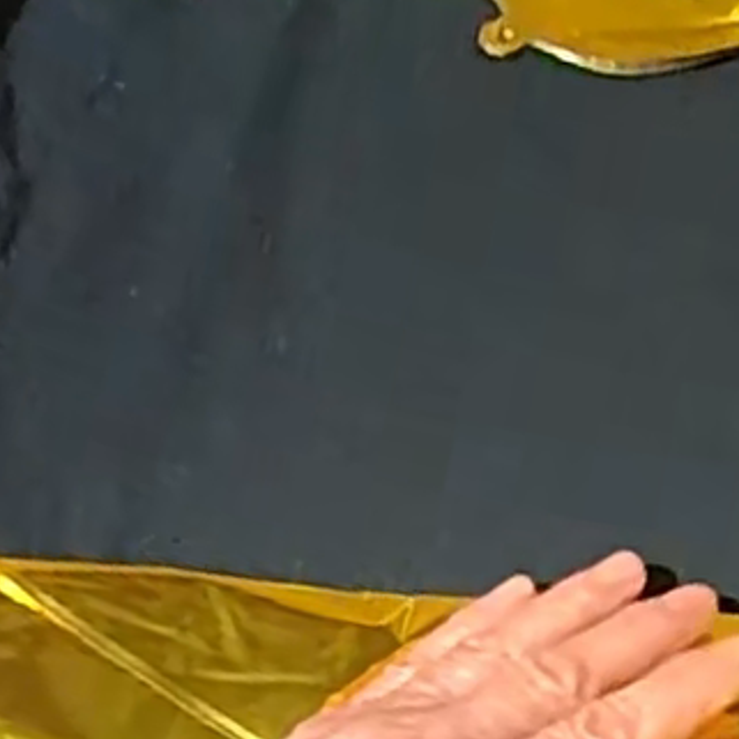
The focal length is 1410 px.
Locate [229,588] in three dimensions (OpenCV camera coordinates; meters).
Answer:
(-0.039, 0.061, 0.387)

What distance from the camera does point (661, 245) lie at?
0.470m

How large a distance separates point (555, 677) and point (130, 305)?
0.615 feet

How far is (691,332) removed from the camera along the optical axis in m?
0.452

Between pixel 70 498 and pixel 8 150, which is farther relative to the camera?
pixel 8 150

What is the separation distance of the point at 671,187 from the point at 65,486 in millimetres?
222

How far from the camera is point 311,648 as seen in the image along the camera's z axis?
1.242ft

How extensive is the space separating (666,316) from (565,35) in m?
0.116

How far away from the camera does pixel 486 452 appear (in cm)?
42.7

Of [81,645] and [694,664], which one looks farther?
[81,645]

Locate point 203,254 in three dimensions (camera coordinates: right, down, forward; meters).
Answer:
(-0.054, -0.037, 0.460)

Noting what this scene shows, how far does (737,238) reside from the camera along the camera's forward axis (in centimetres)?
47.0

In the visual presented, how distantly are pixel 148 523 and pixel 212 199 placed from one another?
119mm

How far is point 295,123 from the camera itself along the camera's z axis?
490 mm

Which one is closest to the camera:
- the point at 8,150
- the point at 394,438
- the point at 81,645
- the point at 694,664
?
the point at 694,664

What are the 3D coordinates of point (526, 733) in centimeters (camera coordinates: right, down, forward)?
(3.7, 8.6, 32.9)

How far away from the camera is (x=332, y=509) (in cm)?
41.6

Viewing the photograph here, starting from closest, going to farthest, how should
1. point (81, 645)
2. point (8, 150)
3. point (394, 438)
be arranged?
point (81, 645)
point (394, 438)
point (8, 150)

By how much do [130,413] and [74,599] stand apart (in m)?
0.067

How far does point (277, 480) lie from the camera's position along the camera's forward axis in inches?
16.51

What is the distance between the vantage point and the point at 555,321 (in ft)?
1.486
